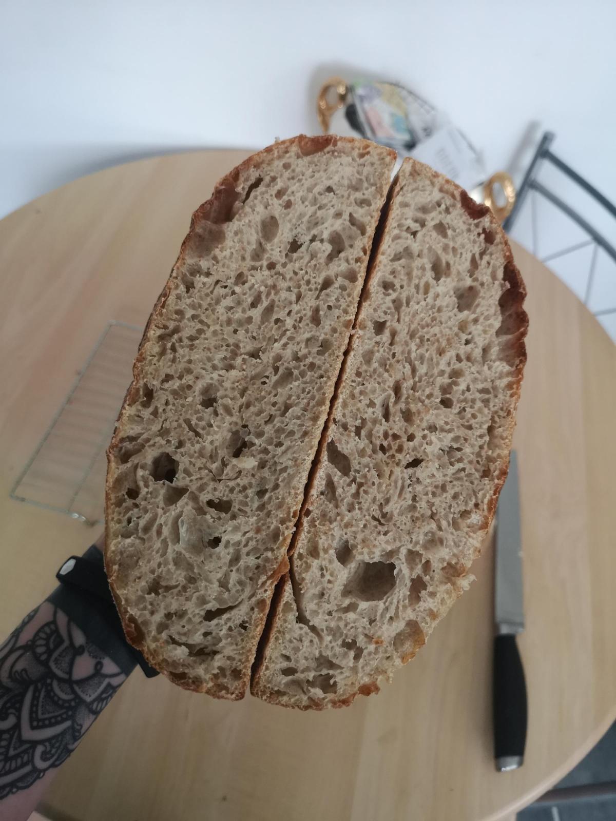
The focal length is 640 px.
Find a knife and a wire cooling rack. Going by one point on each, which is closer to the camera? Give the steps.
Knife: pixel (509, 630), depth ≈ 55.5 cm
Wire cooling rack: pixel (81, 432), depth ≈ 64.2 cm
Depths: 55.5 < 64.2
Closer to the camera: knife
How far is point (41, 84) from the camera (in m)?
0.776
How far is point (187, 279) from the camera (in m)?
0.480
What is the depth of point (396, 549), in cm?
47.6
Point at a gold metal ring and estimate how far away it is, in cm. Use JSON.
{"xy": [327, 102], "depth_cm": 80.3}
